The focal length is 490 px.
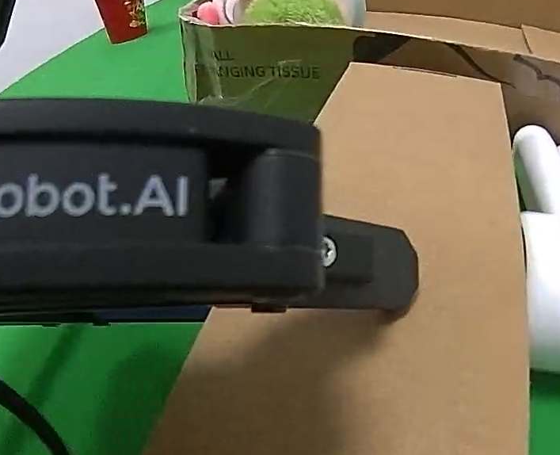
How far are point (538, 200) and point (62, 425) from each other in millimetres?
227

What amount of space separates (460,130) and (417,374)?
125 millimetres

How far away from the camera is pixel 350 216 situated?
148 mm

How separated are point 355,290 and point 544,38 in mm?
552

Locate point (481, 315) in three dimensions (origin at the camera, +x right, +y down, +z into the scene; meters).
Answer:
(0.050, 0.021, 0.113)

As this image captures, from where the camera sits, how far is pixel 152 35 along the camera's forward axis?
2.095 feet

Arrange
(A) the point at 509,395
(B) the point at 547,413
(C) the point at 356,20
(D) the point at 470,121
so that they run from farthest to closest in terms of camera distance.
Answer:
(C) the point at 356,20 > (D) the point at 470,121 > (B) the point at 547,413 > (A) the point at 509,395

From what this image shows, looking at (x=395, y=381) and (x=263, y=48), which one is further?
(x=263, y=48)

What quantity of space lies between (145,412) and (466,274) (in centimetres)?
12.5

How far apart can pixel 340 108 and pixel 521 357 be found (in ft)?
0.455

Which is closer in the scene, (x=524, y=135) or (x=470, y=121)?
(x=470, y=121)

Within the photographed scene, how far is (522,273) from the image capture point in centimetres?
12.4

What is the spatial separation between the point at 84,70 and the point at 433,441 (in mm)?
599

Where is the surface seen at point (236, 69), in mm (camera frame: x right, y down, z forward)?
(-28, -103, 302)

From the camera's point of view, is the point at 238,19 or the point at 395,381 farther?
the point at 238,19

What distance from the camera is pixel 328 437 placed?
0.091 m

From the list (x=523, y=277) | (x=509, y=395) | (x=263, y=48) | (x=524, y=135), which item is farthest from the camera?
(x=263, y=48)

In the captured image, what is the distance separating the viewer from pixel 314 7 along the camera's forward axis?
0.278 m

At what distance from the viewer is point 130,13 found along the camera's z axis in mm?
616

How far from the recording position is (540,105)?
0.827 ft

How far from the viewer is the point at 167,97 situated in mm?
421

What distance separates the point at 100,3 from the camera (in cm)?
60.1

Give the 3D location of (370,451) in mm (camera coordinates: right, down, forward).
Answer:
(18, 44, 88)
